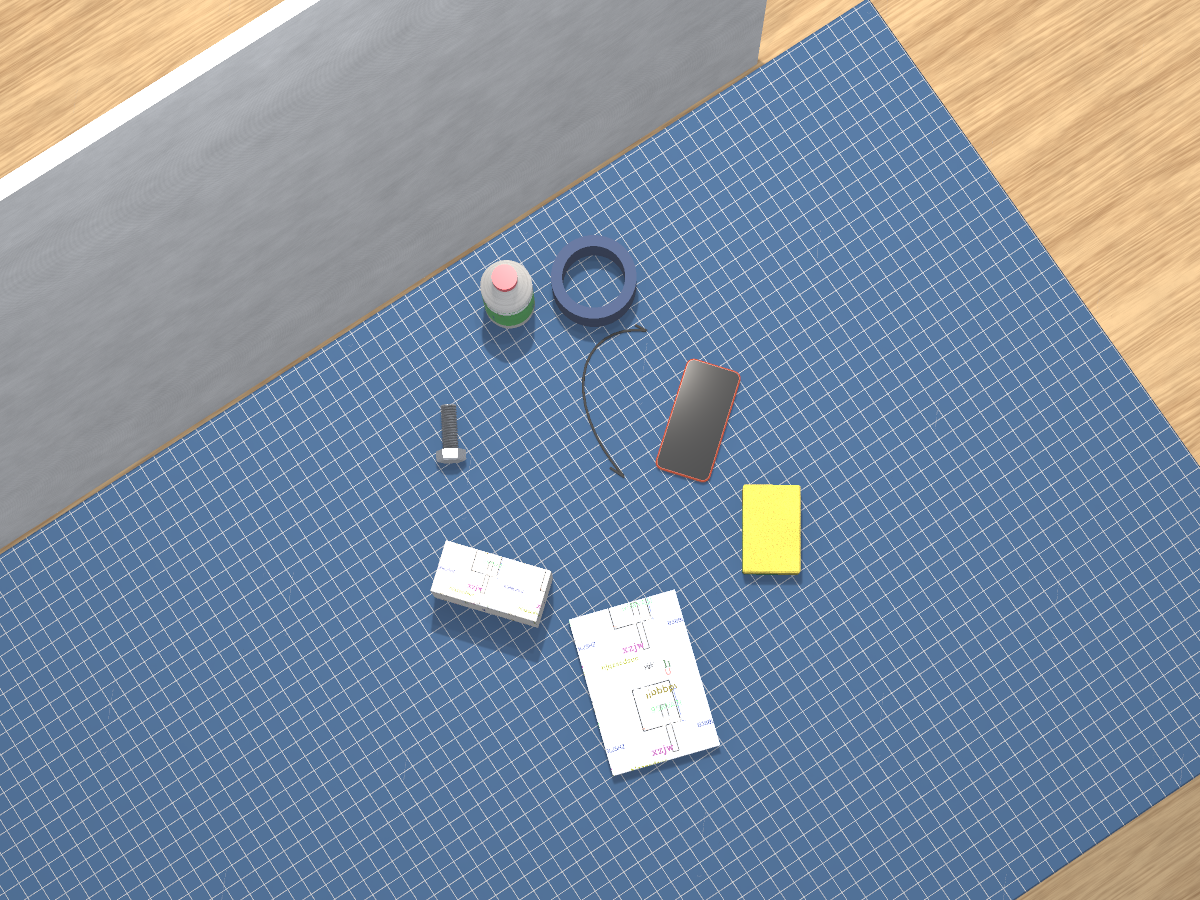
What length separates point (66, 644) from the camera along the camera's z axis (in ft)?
10.386

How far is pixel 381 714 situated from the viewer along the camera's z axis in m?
3.148

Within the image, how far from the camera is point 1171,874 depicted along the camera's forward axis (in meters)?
3.884

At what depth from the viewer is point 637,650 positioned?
10.308ft

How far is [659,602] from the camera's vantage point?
3151 mm

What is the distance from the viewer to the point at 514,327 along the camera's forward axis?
10.568ft

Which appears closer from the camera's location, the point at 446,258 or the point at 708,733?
the point at 708,733

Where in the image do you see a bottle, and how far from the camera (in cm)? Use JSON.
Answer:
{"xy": [507, 294], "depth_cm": 310.5}

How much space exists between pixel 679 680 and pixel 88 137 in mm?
946

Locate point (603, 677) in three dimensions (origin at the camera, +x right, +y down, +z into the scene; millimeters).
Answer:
(4, 269, 3137)

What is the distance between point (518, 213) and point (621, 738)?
1.163 meters

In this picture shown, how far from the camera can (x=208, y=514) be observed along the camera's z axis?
319.0cm

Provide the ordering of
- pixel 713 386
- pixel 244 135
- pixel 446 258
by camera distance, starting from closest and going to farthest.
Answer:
1. pixel 244 135
2. pixel 713 386
3. pixel 446 258

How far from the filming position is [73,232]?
9.681 ft

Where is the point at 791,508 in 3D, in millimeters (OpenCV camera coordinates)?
(228, 70, 3159)

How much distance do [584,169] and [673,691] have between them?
3.806 feet

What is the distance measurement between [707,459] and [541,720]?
0.370 metres

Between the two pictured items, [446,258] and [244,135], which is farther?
[446,258]
